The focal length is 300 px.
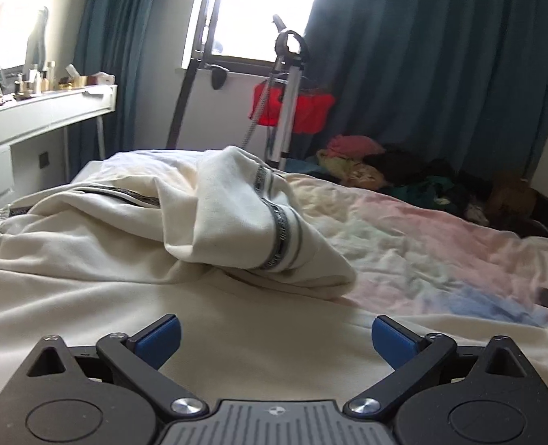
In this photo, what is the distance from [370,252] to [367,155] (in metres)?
1.044

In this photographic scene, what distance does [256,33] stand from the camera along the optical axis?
1573mm

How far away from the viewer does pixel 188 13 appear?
4.697 feet

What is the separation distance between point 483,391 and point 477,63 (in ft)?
6.565

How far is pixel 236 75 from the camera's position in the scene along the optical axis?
1574mm

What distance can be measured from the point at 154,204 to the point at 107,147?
1.603 m

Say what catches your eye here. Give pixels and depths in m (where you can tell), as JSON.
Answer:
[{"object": "bright window", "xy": [266, 7]}, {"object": "white dresser", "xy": [31, 124], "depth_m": 0.877}]

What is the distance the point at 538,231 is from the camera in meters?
1.023

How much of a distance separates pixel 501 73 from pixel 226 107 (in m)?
1.727

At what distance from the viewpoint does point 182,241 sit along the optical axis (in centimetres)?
31.2

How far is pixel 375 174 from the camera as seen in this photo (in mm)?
1289

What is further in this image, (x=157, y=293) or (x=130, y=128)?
(x=130, y=128)

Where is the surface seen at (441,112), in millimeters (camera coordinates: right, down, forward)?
(962, -658, 1491)

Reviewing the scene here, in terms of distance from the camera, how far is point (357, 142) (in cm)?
142.9

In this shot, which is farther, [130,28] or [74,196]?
[130,28]

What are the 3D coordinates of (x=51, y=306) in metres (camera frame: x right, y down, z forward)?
(-0.197, 0.070, 0.207)

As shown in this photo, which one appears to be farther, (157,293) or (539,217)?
(539,217)

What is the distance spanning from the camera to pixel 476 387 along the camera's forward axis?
0.055m
